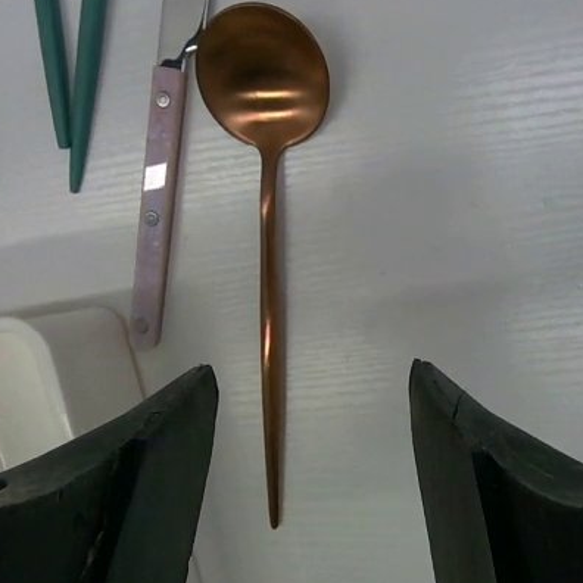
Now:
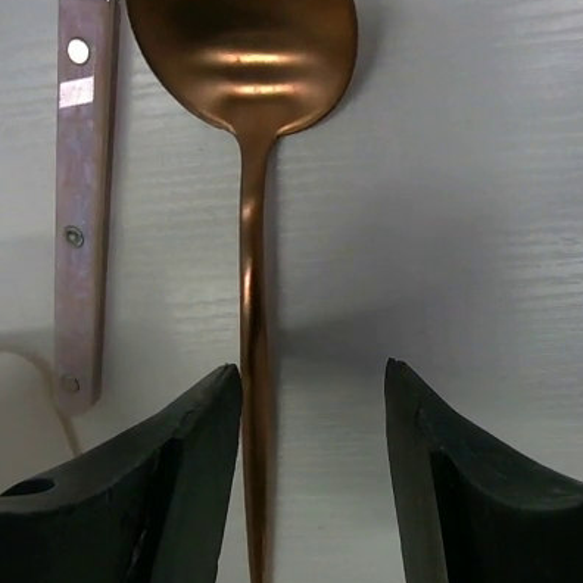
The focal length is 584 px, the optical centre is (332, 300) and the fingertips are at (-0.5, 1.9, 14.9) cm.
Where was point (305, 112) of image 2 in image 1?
[301, 130]
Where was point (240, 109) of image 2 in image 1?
[261, 130]
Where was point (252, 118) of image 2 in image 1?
[268, 135]
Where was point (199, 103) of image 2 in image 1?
[235, 128]
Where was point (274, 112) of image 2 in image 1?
[282, 131]
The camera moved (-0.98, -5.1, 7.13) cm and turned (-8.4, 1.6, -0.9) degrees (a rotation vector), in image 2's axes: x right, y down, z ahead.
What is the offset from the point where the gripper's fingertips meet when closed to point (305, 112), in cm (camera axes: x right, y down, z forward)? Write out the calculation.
In image 1: (301, 130)
Lens distortion: small
Without the rotation = (301, 130) rotated by (8.4, -1.6, 0.9) degrees = (286, 31)
Parallax in y = 31 - 112 = -81 px
Pixels from centre = 31 - 300 = -269 px
Depth = (focal length * move down - pixels from centre * move ahead) / parallax = (584 * (-5.1) - (-269) * 7.13) / (-81) = (-2978.4 - (-1917.97)) / (-81) = -1060.43 / (-81) = 13.1 cm
Right of the camera = (x - centre x) * depth / focal length = (305 - 332) * 13.1 / 584 = -0.6 cm
Down from the camera = (y - centre y) * depth / focal length = (112 - 300) * 13.1 / 584 = -4.2 cm
From the fingertips = (right, down, depth) - fingertips = (-0.6, -4.2, 13.1) - (-0.5, 1.9, 14.9) = (-0.1, -6.1, -1.8) cm
Between the fingers? no
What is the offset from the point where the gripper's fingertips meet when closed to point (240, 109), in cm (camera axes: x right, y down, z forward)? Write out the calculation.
In image 1: (261, 130)
Lens distortion: small
Without the rotation = (261, 130) rotated by (8.4, -1.6, 0.9) degrees = (243, 30)
Parallax in y = 30 - 109 = -79 px
Pixels from centre = 30 - 300 = -270 px
Depth = (focal length * move down - pixels from centre * move ahead) / parallax = (584 * (-5.1) - (-270) * 7.13) / (-79) = (-2978.4 - (-1925.1)) / (-79) = -1053.3 / (-79) = 13.3 cm
Right of the camera = (x - centre x) * depth / focal length = (240 - 332) * 13.3 / 584 = -2.1 cm
Down from the camera = (y - centre y) * depth / focal length = (109 - 300) * 13.3 / 584 = -4.3 cm
From the fingertips = (right, down, depth) - fingertips = (-2.1, -4.3, 13.3) - (-0.5, 1.9, 14.9) = (-1.6, -6.2, -1.6) cm
Between the fingers? no
